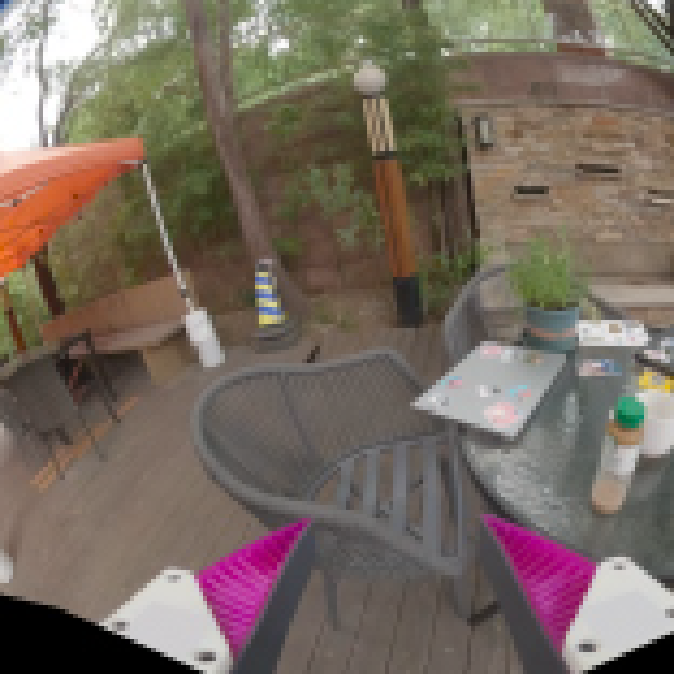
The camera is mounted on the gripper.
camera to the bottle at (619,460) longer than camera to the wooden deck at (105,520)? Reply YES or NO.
NO

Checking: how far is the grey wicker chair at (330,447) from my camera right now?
About 109.4 centimetres

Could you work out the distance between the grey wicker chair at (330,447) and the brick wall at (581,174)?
About 352.0 centimetres

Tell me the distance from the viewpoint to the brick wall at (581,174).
About 286.5 centimetres

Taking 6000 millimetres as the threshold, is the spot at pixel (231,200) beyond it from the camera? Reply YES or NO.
NO

